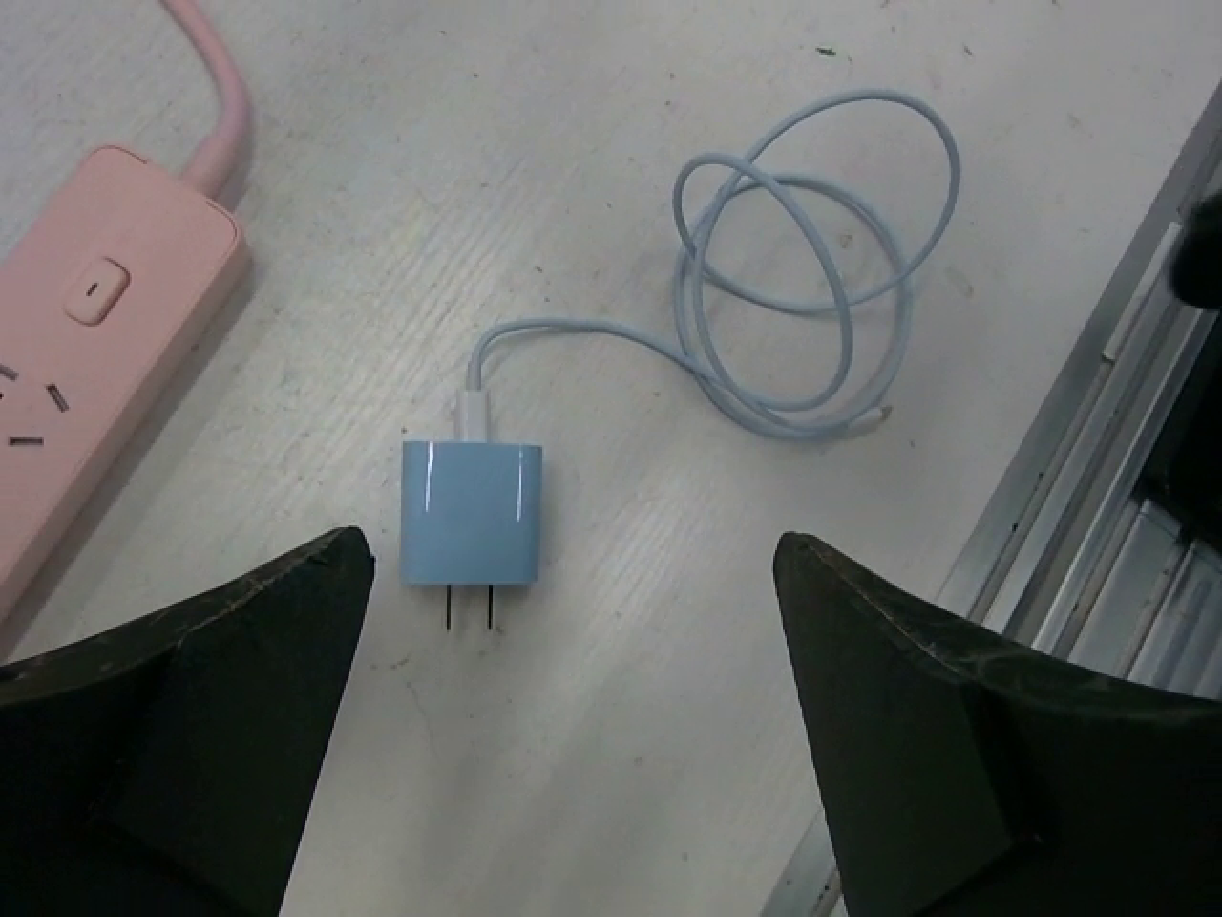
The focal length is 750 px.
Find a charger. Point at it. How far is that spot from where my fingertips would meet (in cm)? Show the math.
Where the fingertips would meet: pixel (569, 550), depth ≈ 14.9 cm
Charger: pixel (472, 491), depth ≈ 22.0 cm
Forward = object depth - fingertip depth = 22.0 - 14.9 = 7.1 cm
Right of the fingertips ≈ -3.1 cm
Down from the fingertips ≈ -0.9 cm
Distance = √(forward² + right² + down²) = √(7.1² + (-3.1)² + (-0.9)²) = 7.8 cm
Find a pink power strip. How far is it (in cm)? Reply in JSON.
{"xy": [111, 285], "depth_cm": 19.8}
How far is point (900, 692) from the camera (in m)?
0.090
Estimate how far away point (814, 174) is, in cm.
27.9
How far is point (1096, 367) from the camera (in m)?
0.310
